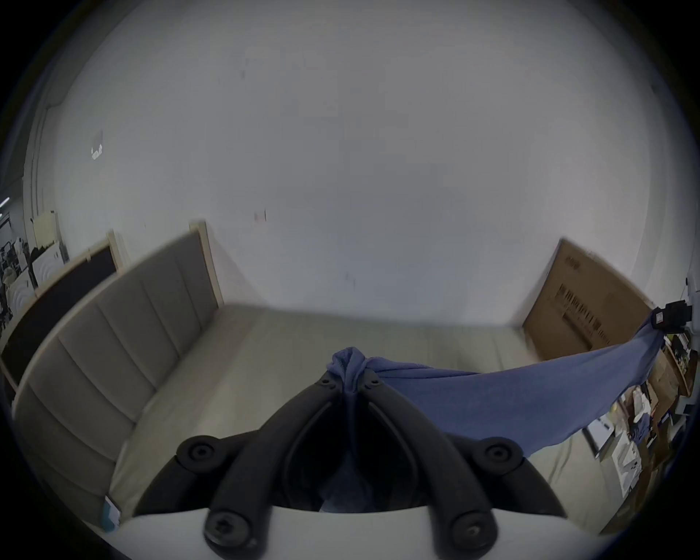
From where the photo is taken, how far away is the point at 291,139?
52.9 centimetres

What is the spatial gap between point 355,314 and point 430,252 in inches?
15.04

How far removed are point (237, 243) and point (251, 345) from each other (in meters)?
0.387

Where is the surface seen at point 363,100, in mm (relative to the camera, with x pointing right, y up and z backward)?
(39, 533, -459)

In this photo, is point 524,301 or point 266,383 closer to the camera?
point 266,383

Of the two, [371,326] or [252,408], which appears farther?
[371,326]

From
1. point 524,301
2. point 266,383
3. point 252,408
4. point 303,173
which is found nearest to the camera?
point 252,408

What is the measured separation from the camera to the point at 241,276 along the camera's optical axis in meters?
0.789

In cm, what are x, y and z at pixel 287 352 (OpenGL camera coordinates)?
(-20.9, -23.8, -63.9)

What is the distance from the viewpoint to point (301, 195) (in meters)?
0.623

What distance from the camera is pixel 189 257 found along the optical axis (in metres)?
0.600

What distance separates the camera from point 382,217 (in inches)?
25.26

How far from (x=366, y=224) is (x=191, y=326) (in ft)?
2.422

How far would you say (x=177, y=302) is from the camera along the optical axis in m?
0.544

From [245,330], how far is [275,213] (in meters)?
0.444

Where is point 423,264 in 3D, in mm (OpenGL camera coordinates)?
(264, 58, -714)

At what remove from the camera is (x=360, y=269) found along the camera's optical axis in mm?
741

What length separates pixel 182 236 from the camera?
1.867ft

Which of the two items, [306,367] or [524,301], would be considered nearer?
[306,367]

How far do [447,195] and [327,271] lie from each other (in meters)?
0.492

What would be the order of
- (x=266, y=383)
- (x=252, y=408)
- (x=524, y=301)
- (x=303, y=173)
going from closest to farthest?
1. (x=252, y=408)
2. (x=266, y=383)
3. (x=303, y=173)
4. (x=524, y=301)

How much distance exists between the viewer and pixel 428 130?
0.490 metres

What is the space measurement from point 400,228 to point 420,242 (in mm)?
87
